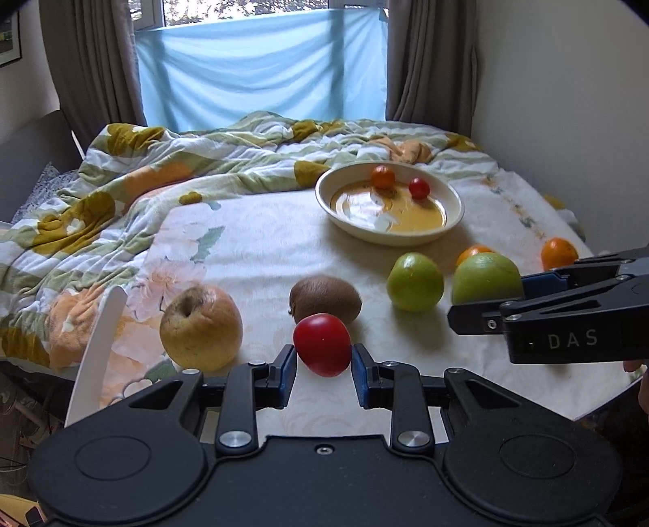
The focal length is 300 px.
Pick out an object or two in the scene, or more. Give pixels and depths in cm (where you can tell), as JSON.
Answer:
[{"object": "small orange fruit", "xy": [383, 177], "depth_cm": 41.4}, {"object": "held apple", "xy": [486, 278], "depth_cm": 15.7}, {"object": "large orange", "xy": [470, 252]}, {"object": "brown kiwi", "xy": [326, 300], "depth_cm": 24.6}, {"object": "yellowish apple", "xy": [200, 326], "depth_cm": 20.2}, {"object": "red cherry tomato", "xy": [322, 343], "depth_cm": 14.0}]

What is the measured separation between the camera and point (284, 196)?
0.430m

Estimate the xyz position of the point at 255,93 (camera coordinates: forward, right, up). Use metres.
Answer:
(1.282, -0.349, 0.961)

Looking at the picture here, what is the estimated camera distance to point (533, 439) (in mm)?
51

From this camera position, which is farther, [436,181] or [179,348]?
[436,181]

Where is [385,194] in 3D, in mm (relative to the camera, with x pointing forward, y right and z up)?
(419, 88, 129)

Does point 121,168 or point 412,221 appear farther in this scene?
point 121,168

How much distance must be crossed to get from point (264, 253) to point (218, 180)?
53.5 centimetres

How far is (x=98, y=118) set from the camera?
992 mm

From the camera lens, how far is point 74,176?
761 millimetres

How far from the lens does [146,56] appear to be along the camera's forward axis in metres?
0.998

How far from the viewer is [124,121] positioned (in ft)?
3.546

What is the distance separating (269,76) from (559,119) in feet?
4.272

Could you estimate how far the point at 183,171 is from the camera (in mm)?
820

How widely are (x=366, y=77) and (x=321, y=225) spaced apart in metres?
1.376

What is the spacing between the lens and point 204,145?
844 mm

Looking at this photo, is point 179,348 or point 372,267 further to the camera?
point 372,267

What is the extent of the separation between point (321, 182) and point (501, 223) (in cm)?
26.9
